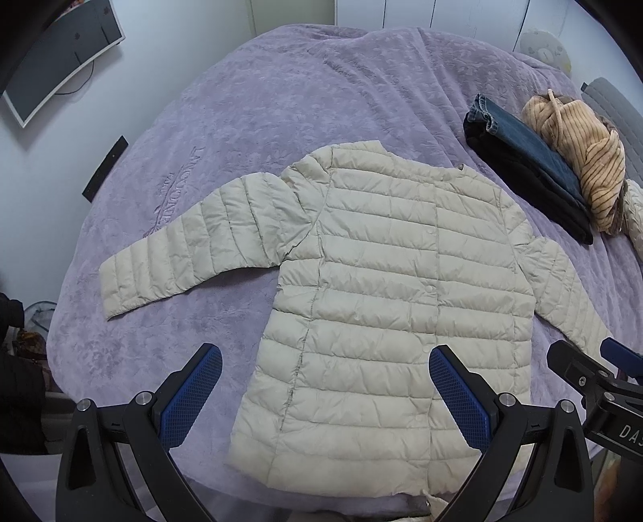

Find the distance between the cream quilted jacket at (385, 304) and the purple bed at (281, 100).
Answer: 56.1 cm
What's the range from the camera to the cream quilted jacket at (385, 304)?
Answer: 29.2 cm
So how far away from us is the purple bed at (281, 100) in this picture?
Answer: 51.5 cm
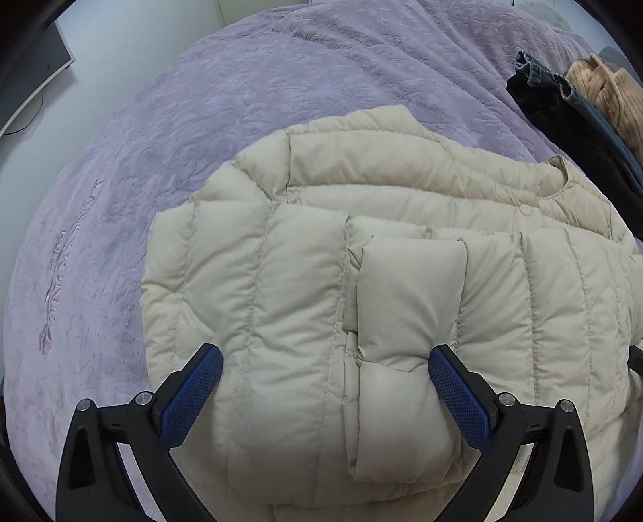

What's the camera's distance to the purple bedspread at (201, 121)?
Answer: 22.9 cm
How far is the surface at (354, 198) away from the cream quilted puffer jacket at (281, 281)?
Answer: 6.3 cm
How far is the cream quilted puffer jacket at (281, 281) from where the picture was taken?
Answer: 10.4 cm
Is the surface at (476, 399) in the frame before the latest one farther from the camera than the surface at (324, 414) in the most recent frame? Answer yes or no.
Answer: No
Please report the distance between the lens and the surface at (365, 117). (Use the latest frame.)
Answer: 14.3 cm
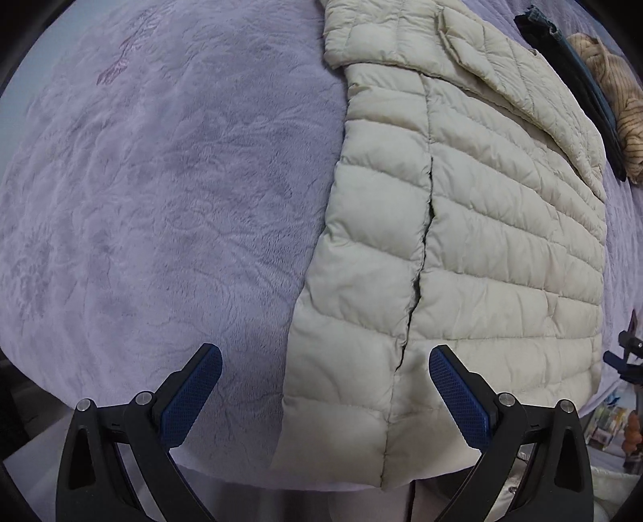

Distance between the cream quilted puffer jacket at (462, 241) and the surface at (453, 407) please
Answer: 9.5 cm
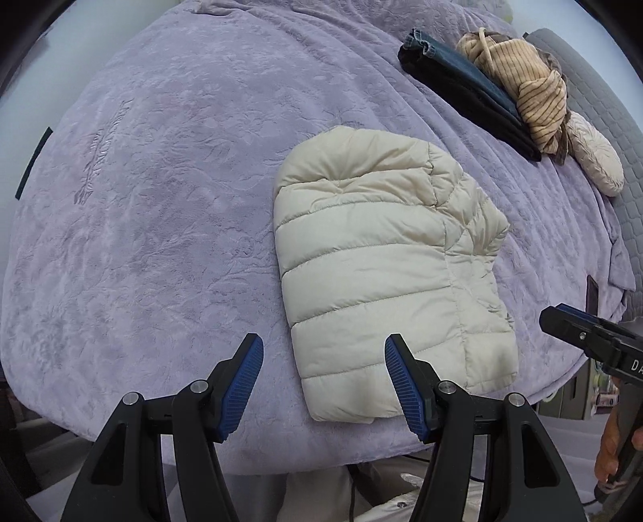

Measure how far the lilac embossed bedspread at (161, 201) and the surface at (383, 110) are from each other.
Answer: 39.7 cm
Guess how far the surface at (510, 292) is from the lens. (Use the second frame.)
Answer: 9.2 cm
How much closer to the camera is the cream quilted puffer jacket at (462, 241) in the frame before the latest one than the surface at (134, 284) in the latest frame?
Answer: 10.7 cm
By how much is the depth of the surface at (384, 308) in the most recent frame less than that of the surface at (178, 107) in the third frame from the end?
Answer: 9.0 cm
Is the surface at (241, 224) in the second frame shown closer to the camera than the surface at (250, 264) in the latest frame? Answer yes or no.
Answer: Yes
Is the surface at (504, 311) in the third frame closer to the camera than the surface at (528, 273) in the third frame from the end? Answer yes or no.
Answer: No
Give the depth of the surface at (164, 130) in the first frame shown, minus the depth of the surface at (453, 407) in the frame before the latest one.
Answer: 39.7 cm
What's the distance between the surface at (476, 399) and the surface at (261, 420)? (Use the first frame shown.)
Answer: 23.8 cm
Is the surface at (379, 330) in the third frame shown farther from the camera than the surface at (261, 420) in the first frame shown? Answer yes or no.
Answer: No
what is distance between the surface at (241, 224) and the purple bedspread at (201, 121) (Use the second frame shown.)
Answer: 22.7 cm
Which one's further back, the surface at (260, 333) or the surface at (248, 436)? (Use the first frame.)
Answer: The surface at (260, 333)
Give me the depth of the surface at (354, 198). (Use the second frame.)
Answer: 13.1 cm
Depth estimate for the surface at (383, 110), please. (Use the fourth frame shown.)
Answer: 37.2 cm
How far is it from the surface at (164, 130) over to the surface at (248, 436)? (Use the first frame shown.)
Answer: 70.0 cm
